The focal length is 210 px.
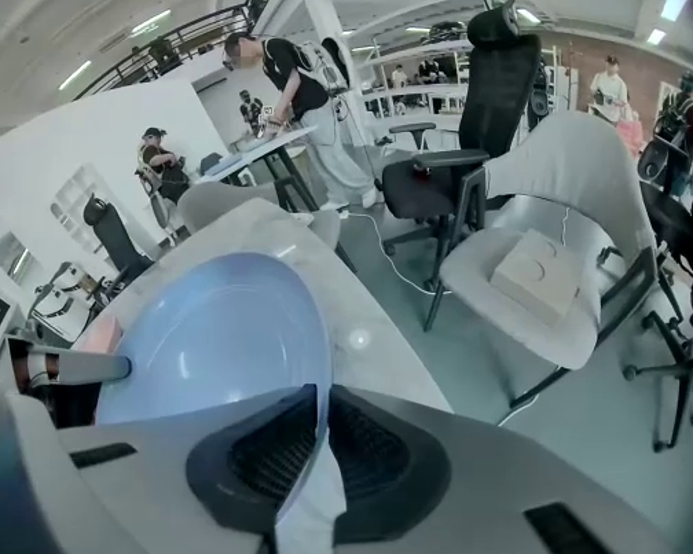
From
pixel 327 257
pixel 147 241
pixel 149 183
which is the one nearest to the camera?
pixel 327 257

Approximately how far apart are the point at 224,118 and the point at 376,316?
235.02 inches

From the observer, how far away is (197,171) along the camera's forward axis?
2513 millimetres

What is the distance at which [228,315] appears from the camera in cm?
16.1

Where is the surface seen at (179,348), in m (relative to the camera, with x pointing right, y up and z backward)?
(-0.158, -0.068, -0.154)

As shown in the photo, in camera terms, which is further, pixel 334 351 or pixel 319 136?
pixel 319 136

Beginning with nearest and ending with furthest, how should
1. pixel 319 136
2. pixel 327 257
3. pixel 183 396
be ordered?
pixel 183 396 → pixel 327 257 → pixel 319 136

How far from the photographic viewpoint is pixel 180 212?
1.980ft

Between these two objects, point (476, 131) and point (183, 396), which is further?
point (476, 131)

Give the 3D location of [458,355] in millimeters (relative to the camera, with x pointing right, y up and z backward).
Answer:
(462, -313, -770)

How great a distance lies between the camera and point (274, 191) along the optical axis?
0.89 metres

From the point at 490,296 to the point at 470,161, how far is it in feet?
1.26

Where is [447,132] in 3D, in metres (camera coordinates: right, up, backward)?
(1.405, 1.954, -2.399)

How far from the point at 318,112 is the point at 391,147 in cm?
209.9

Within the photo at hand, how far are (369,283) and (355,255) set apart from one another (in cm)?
26.5

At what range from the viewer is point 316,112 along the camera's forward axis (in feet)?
3.69

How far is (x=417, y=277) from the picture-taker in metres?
1.09

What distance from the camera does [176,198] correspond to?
6.643ft

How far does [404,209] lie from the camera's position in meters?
0.76

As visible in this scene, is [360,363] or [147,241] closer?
[360,363]

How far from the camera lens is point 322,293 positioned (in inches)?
8.09

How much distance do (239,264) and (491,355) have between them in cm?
94.2

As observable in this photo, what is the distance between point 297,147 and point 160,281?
7.569ft
